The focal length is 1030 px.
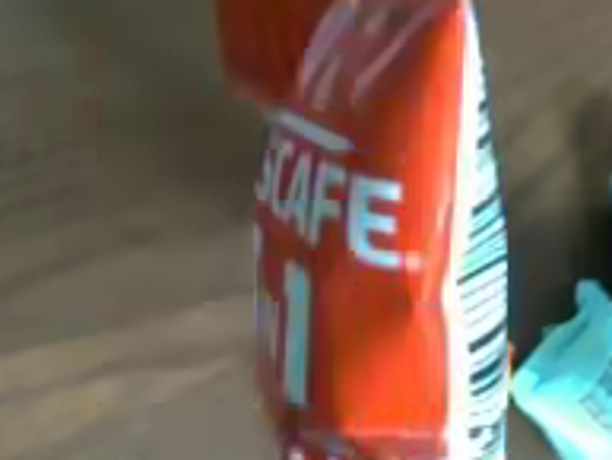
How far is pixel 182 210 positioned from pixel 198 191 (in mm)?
11

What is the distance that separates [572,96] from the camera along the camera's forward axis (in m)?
0.525

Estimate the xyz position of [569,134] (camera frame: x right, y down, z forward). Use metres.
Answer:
(0.134, -0.048, 0.513)

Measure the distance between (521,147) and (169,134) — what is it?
18.5 cm

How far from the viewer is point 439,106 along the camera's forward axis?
6.1 centimetres

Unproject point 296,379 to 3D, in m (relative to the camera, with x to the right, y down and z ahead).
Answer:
(0.000, 0.009, 0.065)

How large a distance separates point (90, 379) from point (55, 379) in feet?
0.037

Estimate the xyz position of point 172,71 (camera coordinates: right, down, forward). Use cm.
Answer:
(-4.9, -5.9, 39.8)

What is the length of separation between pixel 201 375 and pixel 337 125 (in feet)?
0.994

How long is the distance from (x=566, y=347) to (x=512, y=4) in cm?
18.7

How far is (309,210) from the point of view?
0.213 ft

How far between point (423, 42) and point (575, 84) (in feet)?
1.615

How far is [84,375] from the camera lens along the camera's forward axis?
0.338 m

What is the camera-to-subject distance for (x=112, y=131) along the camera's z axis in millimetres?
375

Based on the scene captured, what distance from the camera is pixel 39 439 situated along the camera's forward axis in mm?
323

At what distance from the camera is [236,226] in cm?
38.8

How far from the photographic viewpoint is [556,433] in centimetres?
42.4

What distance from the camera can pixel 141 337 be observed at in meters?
0.353
